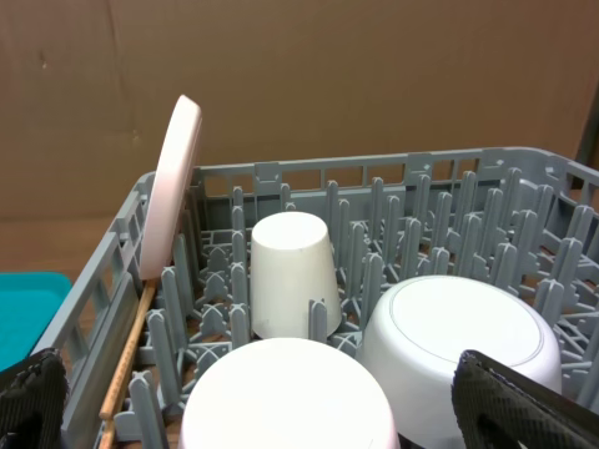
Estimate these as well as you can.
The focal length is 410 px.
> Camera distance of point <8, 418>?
~69 millimetres
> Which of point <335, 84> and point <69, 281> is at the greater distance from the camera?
point <335, 84>
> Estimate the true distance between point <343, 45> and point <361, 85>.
~58 millimetres
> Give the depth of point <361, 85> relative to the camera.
~566 millimetres
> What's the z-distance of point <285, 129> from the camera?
~580 millimetres
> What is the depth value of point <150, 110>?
~546 millimetres
